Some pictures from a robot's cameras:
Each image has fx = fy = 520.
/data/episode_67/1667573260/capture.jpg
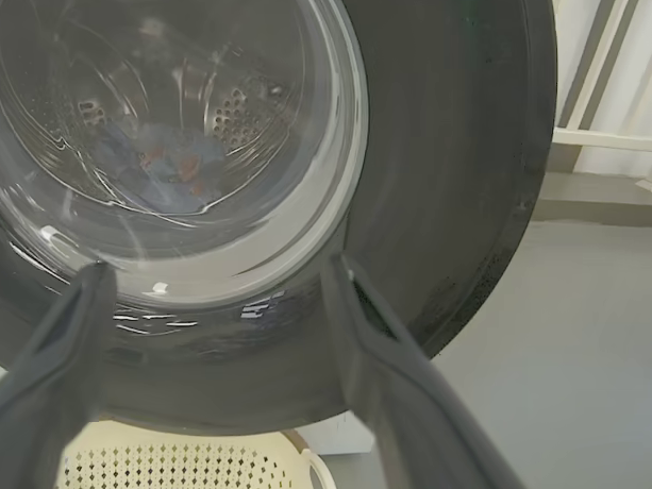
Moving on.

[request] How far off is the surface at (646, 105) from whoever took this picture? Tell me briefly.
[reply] Depth: 1.565 m.
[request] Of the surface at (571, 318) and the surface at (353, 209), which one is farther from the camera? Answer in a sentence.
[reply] I'd go with the surface at (571, 318).
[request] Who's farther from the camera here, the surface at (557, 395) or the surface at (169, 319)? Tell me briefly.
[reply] the surface at (557, 395)
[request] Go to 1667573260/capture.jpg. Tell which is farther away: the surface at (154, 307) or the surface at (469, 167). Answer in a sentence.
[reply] The more distant is the surface at (154, 307).
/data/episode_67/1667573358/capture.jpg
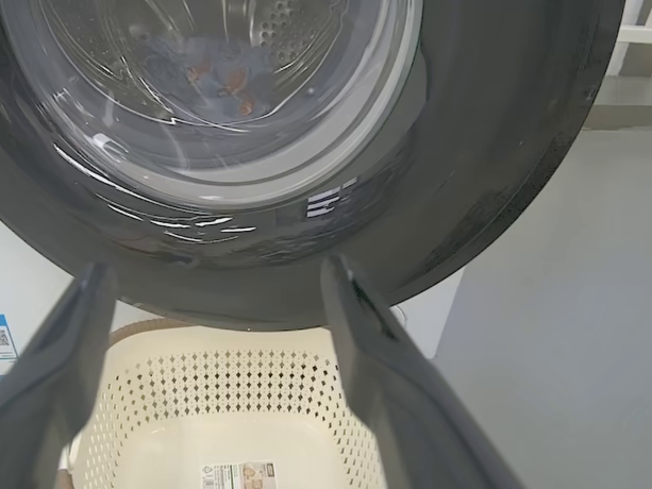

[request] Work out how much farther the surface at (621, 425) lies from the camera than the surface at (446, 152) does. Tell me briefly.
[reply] Around 0.352 m, I think.
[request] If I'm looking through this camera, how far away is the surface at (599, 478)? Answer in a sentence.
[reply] It's roughly 0.605 m from the lens.
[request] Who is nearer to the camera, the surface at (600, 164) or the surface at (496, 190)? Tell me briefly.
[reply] Closer: the surface at (496, 190)
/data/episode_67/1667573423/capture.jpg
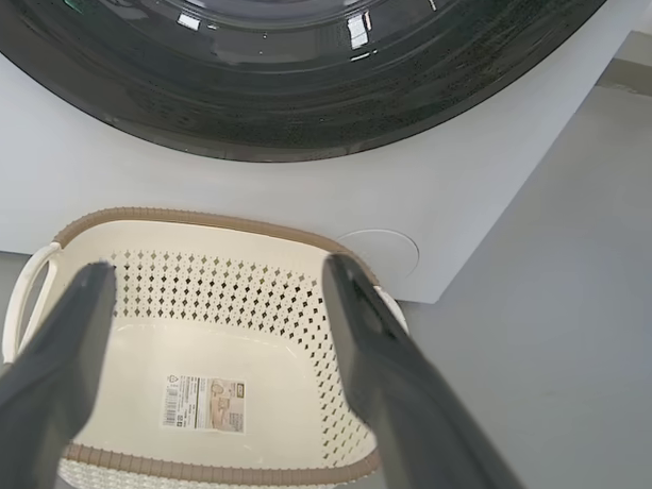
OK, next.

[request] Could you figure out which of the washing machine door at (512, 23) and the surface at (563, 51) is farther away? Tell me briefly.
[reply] the surface at (563, 51)
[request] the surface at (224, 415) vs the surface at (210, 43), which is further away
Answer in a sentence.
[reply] The surface at (224, 415) is deeper.
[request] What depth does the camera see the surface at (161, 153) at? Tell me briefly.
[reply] About 0.422 m.
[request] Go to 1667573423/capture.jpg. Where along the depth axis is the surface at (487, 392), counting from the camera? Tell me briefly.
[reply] Approximately 0.591 m.
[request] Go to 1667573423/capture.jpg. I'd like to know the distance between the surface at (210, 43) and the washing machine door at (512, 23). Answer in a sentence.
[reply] My estimate is 0.196 m.
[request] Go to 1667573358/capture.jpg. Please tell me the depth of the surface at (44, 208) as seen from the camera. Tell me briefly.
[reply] Around 0.396 m.
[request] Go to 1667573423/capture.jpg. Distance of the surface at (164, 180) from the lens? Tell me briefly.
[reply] About 0.446 m from the camera.
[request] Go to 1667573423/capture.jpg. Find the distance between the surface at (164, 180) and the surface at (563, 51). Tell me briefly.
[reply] Around 0.332 m.
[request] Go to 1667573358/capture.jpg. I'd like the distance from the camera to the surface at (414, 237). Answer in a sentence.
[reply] I'd estimate 0.350 m.
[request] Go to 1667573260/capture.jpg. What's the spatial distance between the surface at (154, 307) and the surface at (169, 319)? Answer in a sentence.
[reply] It comes to 0.015 m.
